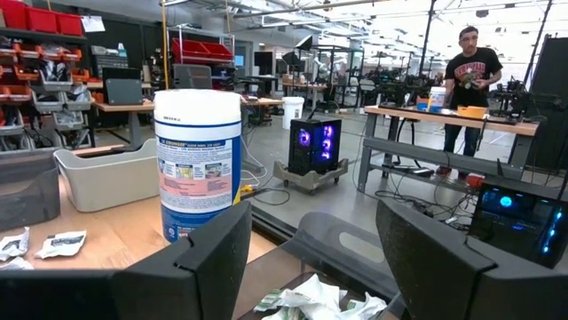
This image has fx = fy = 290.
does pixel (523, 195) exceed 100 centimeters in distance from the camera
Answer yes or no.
yes
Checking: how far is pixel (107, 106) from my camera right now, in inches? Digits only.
91.3
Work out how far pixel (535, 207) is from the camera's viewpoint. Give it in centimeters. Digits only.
159.2
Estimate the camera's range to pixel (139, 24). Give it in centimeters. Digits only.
413.6
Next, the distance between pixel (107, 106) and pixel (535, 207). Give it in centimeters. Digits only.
301.4
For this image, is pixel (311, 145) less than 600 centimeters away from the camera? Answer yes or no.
yes
